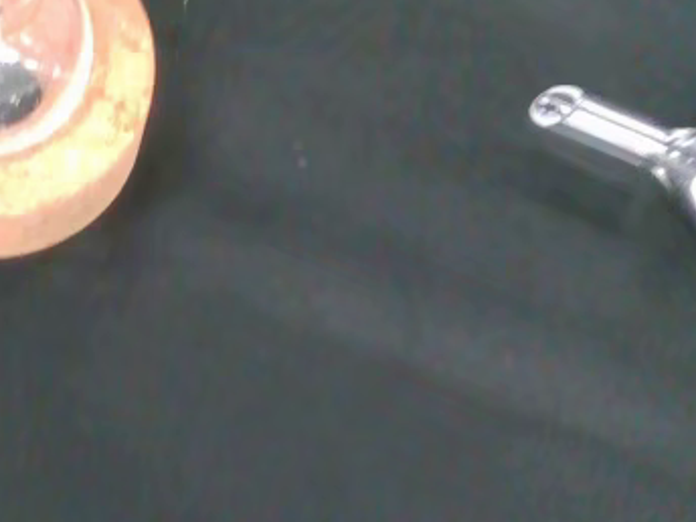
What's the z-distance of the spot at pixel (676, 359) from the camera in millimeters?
roughly 337 millimetres
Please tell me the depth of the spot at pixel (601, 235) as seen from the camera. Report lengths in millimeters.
roughly 343 millimetres
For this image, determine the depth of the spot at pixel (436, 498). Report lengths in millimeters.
roughly 305 millimetres
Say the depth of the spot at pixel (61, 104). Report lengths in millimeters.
roughly 276 millimetres
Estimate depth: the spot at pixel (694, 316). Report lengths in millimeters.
roughly 343 millimetres
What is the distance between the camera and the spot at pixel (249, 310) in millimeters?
roughly 307 millimetres
